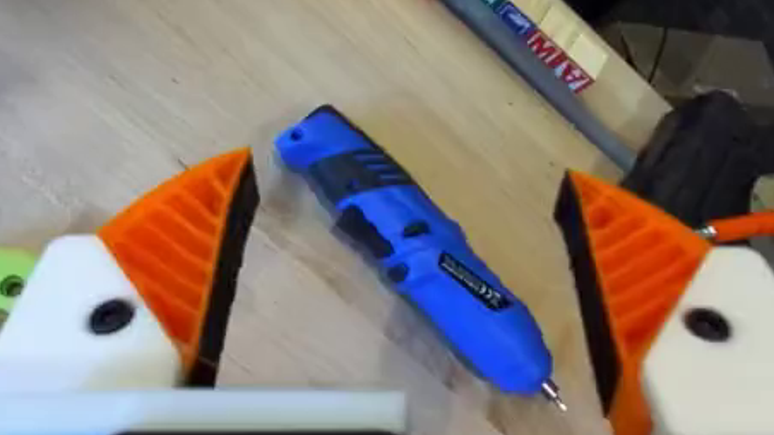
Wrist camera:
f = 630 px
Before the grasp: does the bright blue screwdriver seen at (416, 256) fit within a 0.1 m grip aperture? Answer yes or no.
yes
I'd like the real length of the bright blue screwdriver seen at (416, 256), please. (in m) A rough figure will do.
0.23
